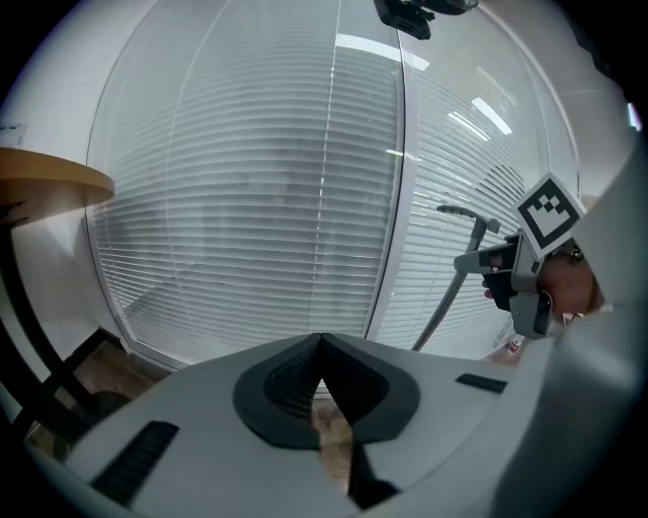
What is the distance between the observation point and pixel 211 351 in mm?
415

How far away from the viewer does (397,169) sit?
27.8cm

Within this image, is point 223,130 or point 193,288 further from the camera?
point 193,288

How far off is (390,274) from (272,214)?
296 millimetres

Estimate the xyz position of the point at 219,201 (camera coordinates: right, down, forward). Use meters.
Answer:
(-0.221, -0.120, 0.274)

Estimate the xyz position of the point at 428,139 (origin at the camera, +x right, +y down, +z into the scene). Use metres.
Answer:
(0.241, -0.277, 0.258)

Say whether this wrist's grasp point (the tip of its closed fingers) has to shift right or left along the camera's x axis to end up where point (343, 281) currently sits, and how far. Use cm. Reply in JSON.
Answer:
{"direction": "right", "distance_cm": 3.7}

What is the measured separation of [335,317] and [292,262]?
187 millimetres

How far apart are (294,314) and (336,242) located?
21.2 cm

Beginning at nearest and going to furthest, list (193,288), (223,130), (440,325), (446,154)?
1. (223,130)
2. (446,154)
3. (193,288)
4. (440,325)

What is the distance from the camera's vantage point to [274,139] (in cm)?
24.5

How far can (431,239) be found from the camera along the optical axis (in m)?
0.338

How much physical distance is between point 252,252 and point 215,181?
0.173 m

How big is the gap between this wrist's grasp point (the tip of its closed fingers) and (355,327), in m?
0.335

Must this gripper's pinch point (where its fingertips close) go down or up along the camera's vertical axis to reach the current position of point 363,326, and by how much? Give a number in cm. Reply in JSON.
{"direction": "down", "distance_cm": 13.7}

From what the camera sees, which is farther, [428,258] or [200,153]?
[428,258]

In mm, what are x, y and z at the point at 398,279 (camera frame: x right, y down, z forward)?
(191, 54, 371)

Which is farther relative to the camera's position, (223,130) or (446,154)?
(446,154)

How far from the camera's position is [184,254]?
301 millimetres

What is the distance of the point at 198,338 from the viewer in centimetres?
39.2

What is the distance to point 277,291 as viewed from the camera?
1.150 feet

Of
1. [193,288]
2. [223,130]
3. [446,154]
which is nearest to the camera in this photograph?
[223,130]

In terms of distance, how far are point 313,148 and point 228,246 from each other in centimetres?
27.2

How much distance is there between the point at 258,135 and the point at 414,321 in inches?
25.01

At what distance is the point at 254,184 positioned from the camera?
271 mm

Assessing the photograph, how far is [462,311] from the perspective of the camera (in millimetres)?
433

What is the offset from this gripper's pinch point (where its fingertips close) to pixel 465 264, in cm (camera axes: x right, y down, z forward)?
(19.4, -4.5, 6.3)
